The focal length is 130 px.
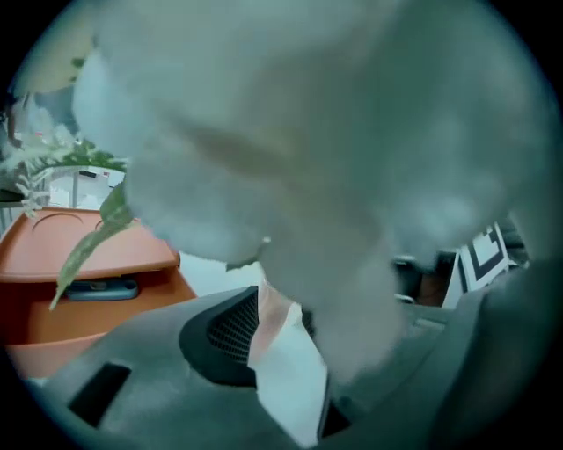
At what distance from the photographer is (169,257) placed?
0.146 meters

